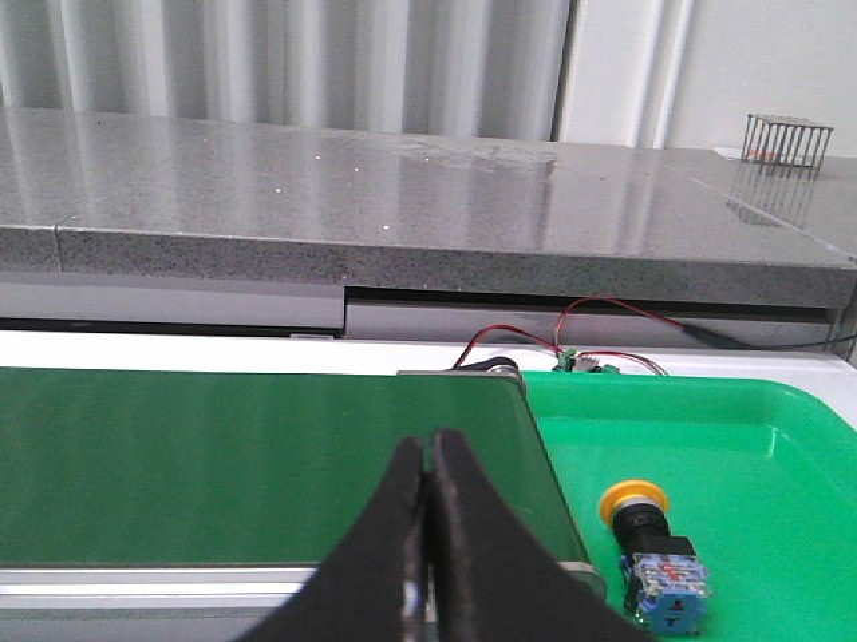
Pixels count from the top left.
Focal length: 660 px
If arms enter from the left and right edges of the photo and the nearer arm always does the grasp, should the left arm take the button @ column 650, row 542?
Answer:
no
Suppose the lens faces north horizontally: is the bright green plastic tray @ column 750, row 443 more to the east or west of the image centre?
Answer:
east
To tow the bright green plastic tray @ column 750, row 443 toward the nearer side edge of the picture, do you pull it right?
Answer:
yes
